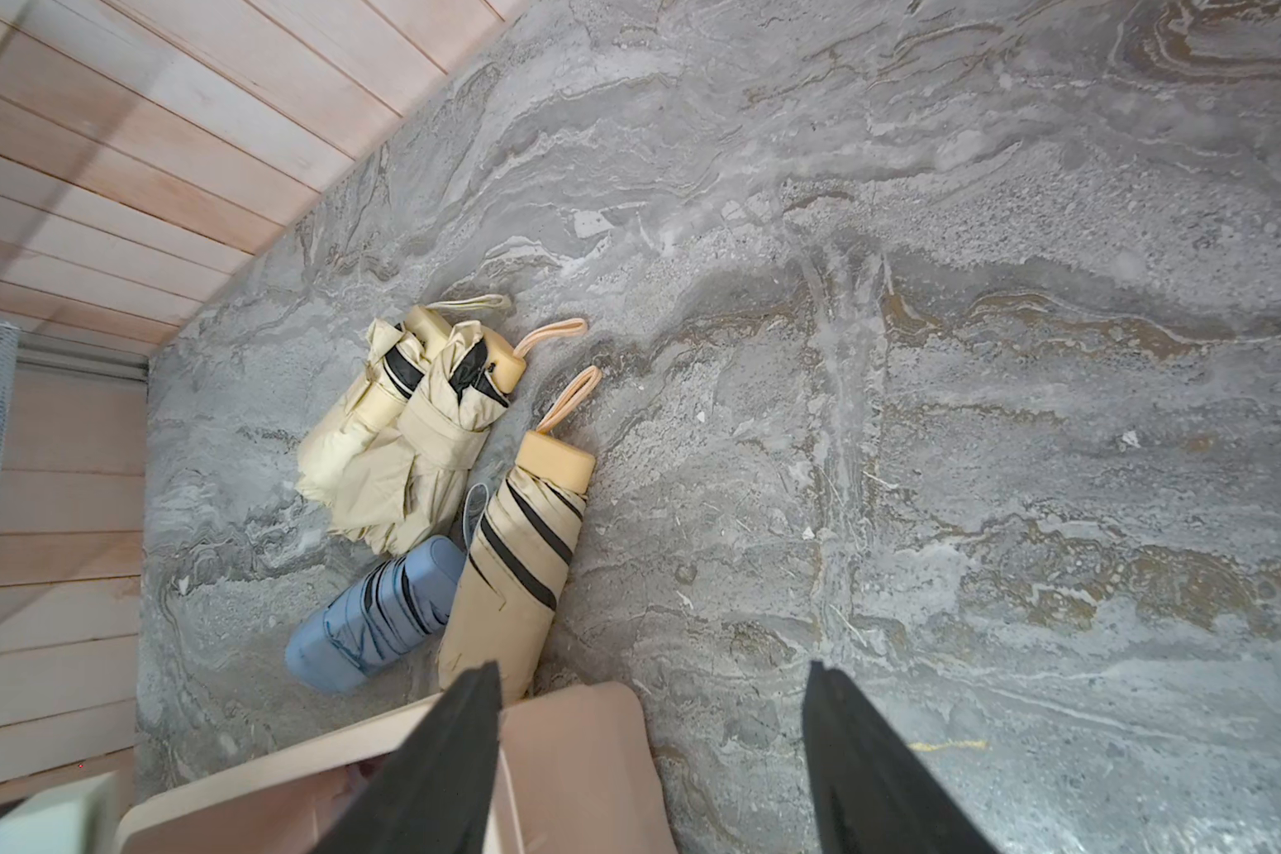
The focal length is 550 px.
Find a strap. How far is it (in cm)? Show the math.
Location: (580, 386)
Edge pixels: (536, 431), (598, 369)
Span in the image = √((598 − 536)² + (431 − 369)²) = 88 px
Real span ≈ 5.7 cm
Distance = focal length × real span ÷ span in the image = 550 × 5.7 ÷ 88 = 35.6 cm
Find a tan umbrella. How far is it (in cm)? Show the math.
Location: (525, 541)
Edge pixels: (482, 516), (575, 544)
Span in the image = √((575 − 482)² + (544 − 516)²) = 97 px
Real span ≈ 6.1 cm
Distance = focal length × real span ÷ span in the image = 550 × 6.1 ÷ 97 = 34.6 cm
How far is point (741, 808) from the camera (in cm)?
28.8
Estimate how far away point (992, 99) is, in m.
0.289
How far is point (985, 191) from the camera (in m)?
0.283
